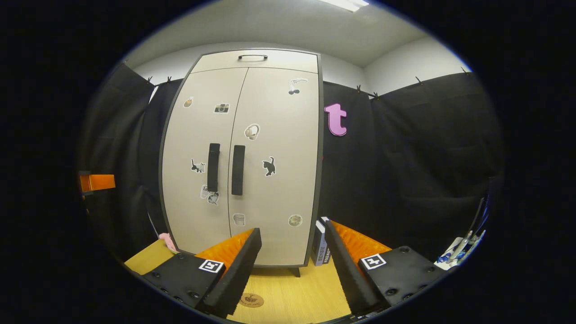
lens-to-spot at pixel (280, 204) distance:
0.431 m
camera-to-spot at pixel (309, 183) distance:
0.451 m
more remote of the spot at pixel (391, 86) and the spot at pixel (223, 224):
The spot at pixel (391, 86)
